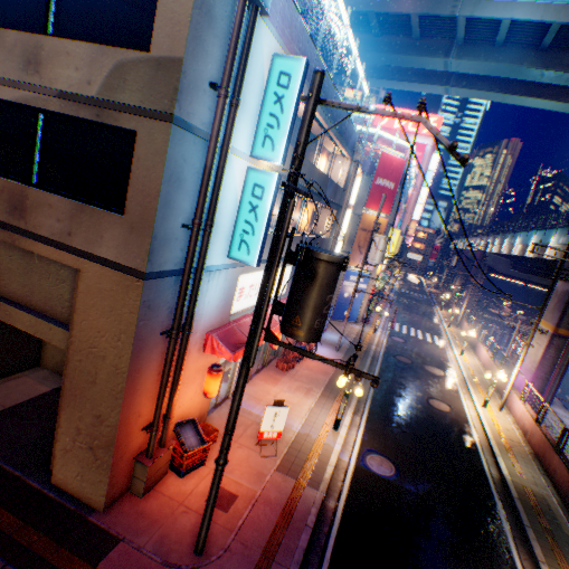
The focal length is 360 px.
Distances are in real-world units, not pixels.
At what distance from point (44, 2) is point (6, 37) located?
1.22 metres

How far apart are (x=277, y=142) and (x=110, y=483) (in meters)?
9.14

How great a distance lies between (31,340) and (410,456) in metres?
14.6

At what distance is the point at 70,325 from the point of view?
8397 mm

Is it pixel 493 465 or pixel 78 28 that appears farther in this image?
pixel 493 465

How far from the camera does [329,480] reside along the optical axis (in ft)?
36.5

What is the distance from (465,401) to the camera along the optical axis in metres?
20.4

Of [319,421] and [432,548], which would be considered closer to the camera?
[432,548]

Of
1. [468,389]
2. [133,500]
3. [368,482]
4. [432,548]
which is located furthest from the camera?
[468,389]

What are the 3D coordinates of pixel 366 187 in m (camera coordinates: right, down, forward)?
(6.27, -7.40, 27.31)

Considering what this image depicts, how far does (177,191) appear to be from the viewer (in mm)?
7317

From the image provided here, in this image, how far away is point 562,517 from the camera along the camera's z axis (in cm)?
1213

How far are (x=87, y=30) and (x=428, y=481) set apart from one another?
16.3m

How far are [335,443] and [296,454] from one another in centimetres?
189

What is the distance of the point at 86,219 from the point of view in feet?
24.7

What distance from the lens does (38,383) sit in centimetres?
1228

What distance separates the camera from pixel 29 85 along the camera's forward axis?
7640 millimetres

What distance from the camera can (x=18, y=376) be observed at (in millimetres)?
12427

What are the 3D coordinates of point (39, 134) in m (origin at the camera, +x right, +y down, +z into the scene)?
(-5.24, -3.21, 7.89)

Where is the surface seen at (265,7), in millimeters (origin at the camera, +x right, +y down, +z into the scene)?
(-378, -5655, 7427)

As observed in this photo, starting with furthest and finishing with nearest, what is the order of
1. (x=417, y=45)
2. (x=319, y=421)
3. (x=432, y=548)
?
(x=417, y=45), (x=319, y=421), (x=432, y=548)

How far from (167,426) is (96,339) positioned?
305 cm

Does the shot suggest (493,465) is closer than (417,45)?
Yes
